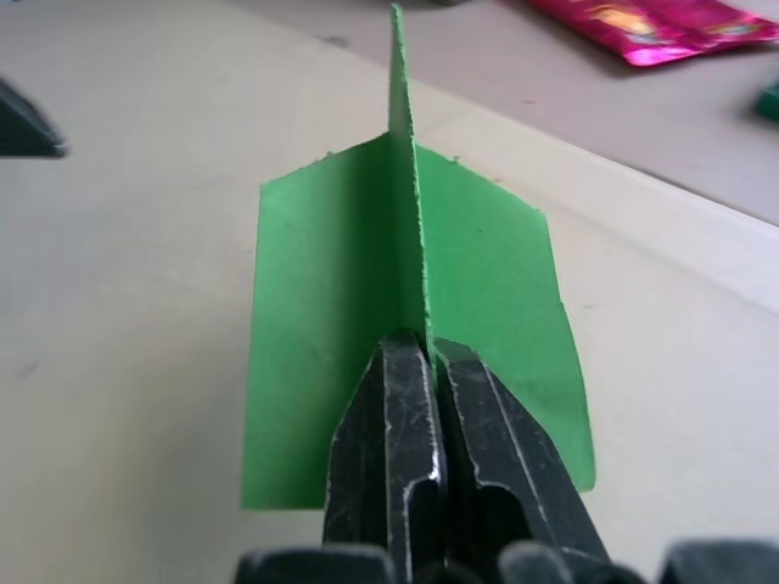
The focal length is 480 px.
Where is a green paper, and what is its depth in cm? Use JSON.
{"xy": [353, 270], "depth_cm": 11.8}
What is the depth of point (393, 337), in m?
0.090
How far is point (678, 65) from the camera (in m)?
0.337
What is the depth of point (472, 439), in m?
0.063
